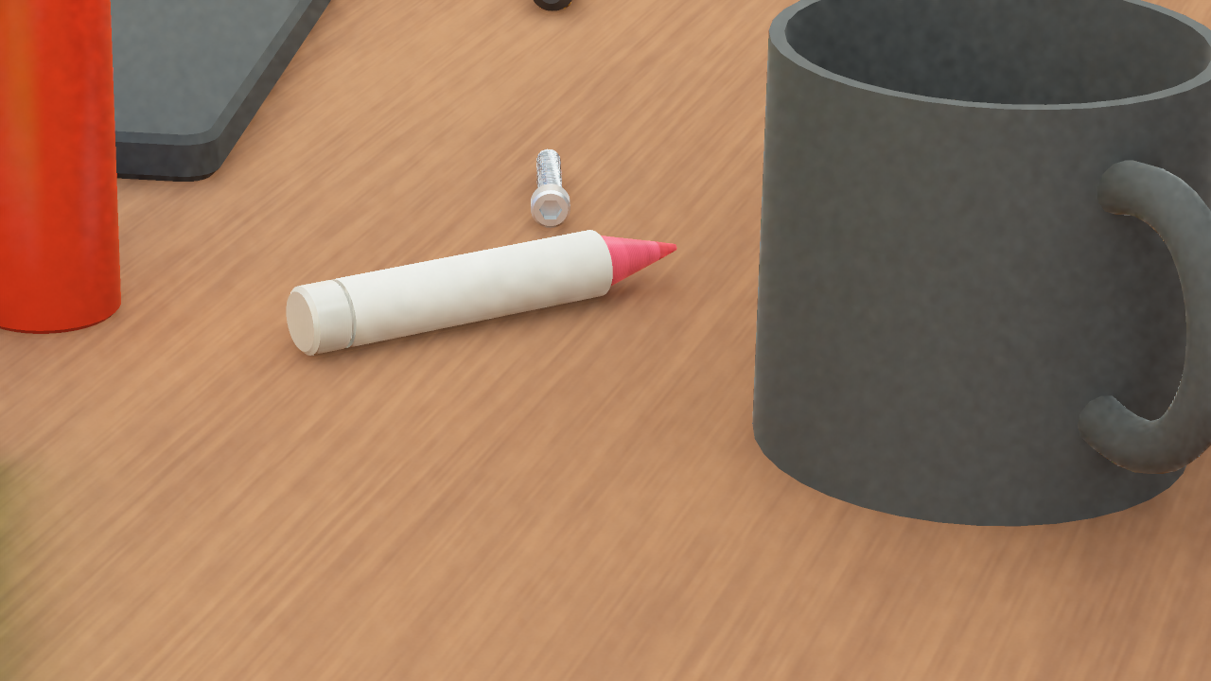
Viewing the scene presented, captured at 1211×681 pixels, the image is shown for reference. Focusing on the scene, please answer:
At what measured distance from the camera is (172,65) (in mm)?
841

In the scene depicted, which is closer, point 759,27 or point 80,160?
point 80,160

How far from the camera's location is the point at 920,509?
623 mm

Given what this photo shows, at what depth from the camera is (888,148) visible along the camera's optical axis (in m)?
0.600

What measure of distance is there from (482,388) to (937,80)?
113 mm

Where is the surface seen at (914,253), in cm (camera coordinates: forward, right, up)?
(60.5, 5.7, 1.6)

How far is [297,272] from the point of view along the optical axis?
0.738m

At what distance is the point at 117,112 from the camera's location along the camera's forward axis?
80.4 centimetres

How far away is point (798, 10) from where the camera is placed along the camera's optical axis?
647mm

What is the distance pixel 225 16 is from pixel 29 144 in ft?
0.673

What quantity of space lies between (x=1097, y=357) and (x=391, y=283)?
161mm

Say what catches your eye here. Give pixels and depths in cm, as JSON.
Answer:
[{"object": "bolt", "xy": [550, 192], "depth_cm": 76.6}, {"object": "marker", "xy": [463, 288], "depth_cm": 70.2}]

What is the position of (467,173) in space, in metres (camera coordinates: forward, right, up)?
(0.804, -0.034, 0.041)

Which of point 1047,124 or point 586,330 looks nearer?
point 1047,124

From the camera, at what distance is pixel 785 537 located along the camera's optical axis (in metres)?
0.615

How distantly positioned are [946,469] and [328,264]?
18.3 centimetres

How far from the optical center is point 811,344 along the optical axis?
0.626 metres

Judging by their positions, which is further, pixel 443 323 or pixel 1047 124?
pixel 443 323
